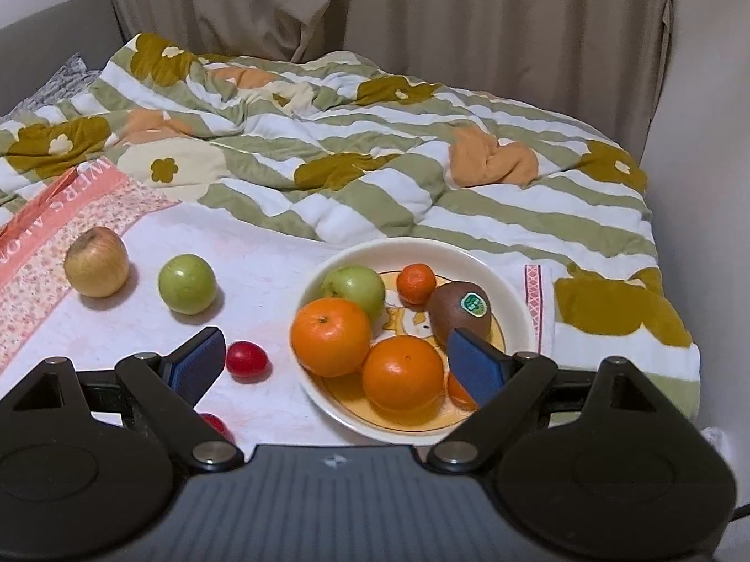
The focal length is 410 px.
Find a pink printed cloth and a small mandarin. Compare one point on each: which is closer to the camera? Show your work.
Pink printed cloth: at (14, 272), depth ≈ 40.6 cm
Small mandarin: at (416, 284), depth ≈ 34.9 cm
Depths: 34.9 < 40.6
Answer: small mandarin
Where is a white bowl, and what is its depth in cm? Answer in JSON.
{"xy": [504, 306], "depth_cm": 33.6}
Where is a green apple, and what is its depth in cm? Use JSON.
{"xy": [187, 284], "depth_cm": 34.2}
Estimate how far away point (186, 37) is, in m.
1.463
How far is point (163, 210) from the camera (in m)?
0.509
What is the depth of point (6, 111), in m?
1.063
